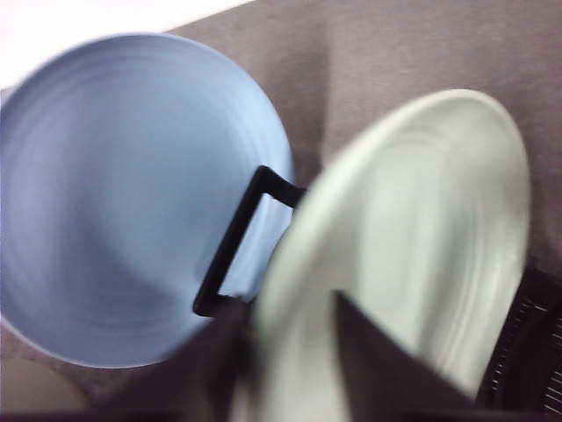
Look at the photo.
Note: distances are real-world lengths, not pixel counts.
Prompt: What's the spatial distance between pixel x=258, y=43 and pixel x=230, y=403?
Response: roughly 349 millimeters

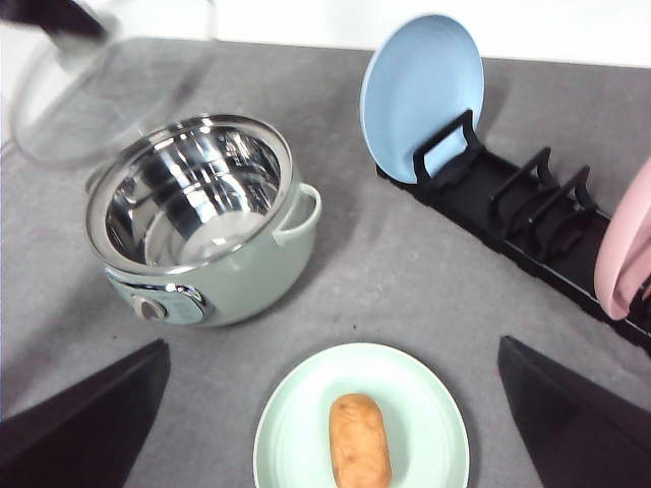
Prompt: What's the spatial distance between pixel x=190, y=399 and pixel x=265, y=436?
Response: roughly 108 millimeters

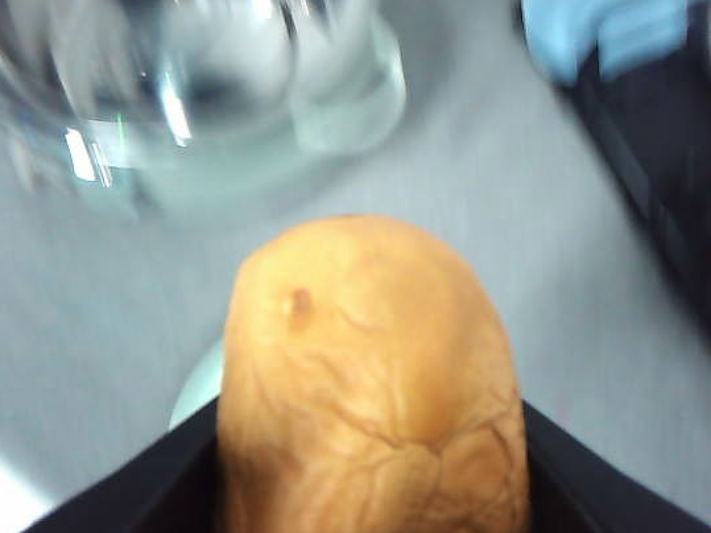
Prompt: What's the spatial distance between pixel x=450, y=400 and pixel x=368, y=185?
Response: roughly 359 millimeters

